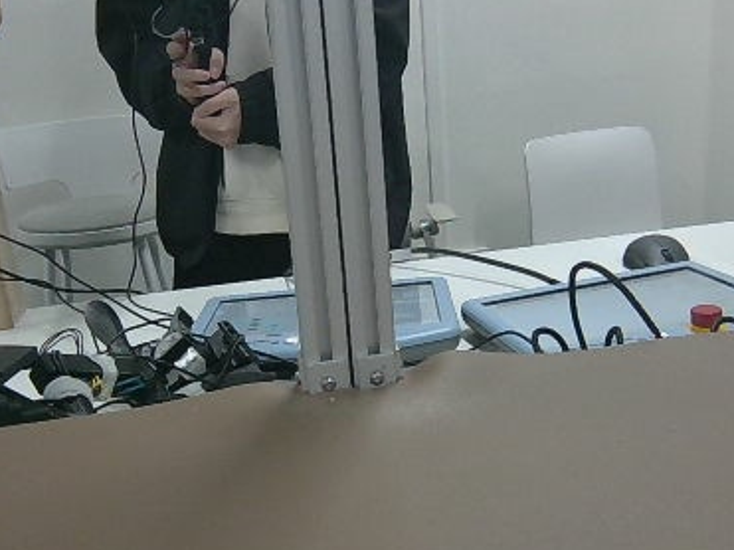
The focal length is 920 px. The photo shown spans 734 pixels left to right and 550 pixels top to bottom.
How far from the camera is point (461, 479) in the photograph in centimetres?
49.3

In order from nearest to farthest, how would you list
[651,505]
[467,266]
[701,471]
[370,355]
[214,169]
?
[651,505] < [701,471] < [370,355] < [467,266] < [214,169]

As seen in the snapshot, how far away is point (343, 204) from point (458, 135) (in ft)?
6.726

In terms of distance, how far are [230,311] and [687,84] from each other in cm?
197.5

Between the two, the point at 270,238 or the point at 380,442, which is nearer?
the point at 380,442

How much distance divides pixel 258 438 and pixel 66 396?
0.249 meters

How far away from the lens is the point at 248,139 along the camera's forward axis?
55.49 inches

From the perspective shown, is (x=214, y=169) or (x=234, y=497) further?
(x=214, y=169)

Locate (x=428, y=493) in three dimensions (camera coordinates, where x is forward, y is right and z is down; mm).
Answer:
(481, 32, 116)

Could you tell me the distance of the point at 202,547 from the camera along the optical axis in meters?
0.445

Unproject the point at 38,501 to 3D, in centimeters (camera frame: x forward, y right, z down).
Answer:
(50.4, -18.5, 12.7)

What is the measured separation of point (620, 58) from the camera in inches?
102.63

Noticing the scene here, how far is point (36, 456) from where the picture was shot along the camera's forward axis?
560 mm

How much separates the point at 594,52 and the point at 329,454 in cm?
226.8

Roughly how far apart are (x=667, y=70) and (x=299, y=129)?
2.291 m

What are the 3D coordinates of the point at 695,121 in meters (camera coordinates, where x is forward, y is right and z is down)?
(2.686, 0.928, -0.431)

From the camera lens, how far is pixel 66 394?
741 mm

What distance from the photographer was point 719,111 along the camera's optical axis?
265.7cm

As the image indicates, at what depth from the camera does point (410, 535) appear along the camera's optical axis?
44.3 centimetres

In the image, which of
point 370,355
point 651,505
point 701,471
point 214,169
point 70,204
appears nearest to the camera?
point 651,505

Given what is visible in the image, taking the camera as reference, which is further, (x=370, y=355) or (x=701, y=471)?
(x=370, y=355)

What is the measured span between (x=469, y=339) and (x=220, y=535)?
0.569 meters

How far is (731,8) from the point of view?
2562 millimetres
